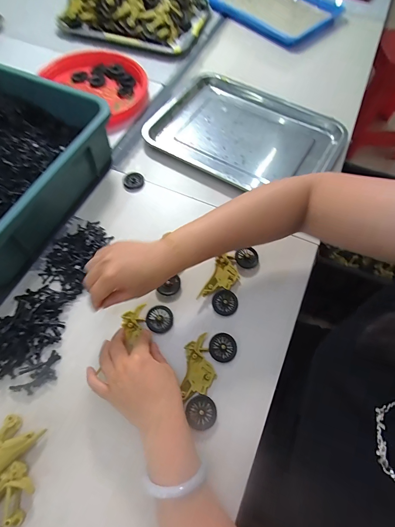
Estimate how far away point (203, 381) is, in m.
0.368
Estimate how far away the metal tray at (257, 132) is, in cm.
58.6
